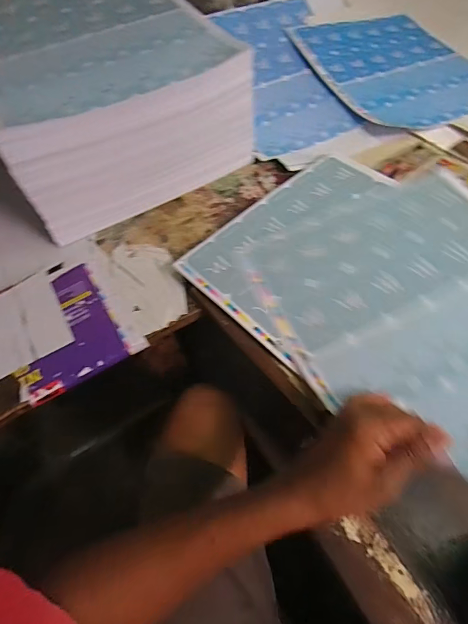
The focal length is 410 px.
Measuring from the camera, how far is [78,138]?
524 mm

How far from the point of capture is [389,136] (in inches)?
28.80

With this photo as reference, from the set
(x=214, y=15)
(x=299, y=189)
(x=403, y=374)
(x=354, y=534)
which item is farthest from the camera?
(x=214, y=15)

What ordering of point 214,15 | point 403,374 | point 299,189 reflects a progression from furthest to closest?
point 214,15 > point 299,189 > point 403,374

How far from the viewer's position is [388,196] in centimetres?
60.4

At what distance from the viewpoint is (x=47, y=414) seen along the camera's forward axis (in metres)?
1.132

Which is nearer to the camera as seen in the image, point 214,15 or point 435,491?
point 435,491

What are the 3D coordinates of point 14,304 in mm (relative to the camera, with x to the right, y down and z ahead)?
(-317, -11, 597)

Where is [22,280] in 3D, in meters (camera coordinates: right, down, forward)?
(-0.314, -0.048, 0.615)

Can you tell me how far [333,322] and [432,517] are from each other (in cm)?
27.5

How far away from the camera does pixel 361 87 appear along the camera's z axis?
800 millimetres

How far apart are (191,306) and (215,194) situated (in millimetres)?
229

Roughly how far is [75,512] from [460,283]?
40.74 inches

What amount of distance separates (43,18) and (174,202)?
35.3cm

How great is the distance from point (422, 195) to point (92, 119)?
1.547 ft

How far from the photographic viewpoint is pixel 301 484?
1.092ft

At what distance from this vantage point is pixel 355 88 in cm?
79.7

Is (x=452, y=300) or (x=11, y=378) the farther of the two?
(x=11, y=378)

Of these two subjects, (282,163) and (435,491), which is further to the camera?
(282,163)

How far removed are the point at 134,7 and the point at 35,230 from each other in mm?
402

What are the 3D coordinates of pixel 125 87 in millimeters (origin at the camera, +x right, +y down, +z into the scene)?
(-142, -297, 532)

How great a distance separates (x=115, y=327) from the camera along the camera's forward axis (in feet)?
1.836

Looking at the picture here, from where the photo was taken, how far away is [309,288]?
1.769ft
